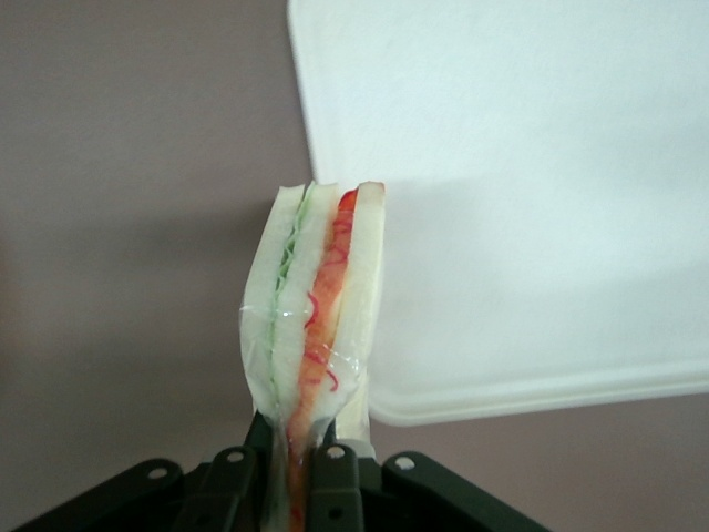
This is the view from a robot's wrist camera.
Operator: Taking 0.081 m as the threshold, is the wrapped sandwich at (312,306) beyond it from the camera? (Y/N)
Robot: Y
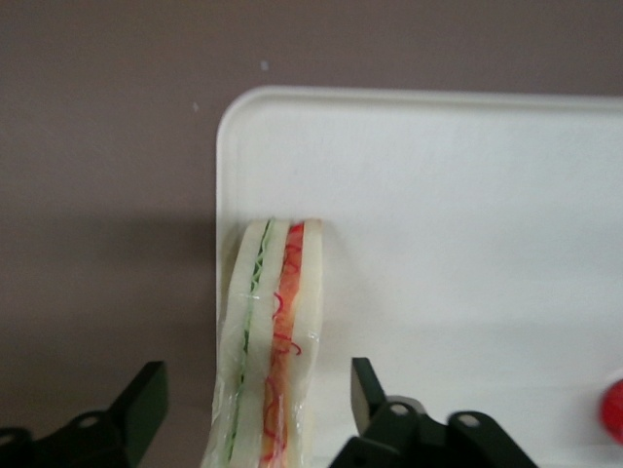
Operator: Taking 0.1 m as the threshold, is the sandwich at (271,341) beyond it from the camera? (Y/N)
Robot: Y
